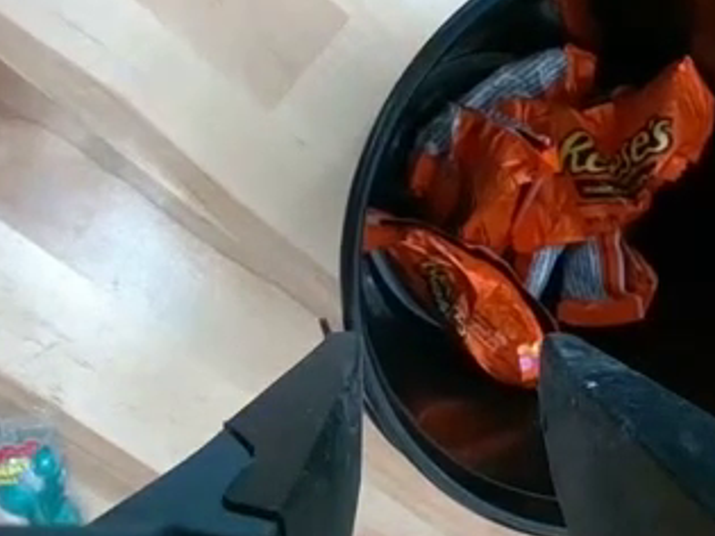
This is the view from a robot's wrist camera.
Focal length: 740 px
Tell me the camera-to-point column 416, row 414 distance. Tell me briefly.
The depth of point column 416, row 414 is 203 mm.
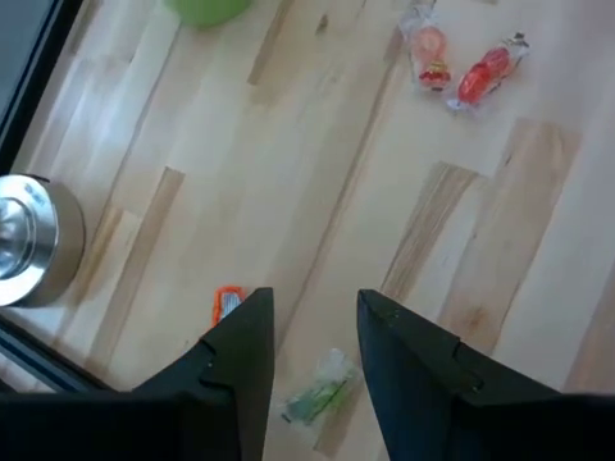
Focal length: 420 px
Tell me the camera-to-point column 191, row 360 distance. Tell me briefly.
The depth of point column 191, row 360 is 66 mm.
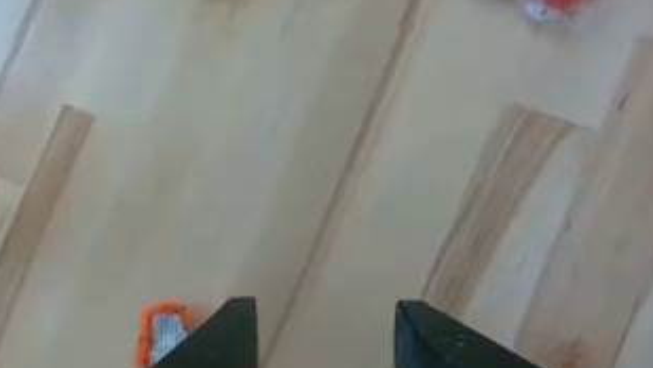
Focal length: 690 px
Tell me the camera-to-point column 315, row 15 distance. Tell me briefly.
The depth of point column 315, row 15 is 352 mm.
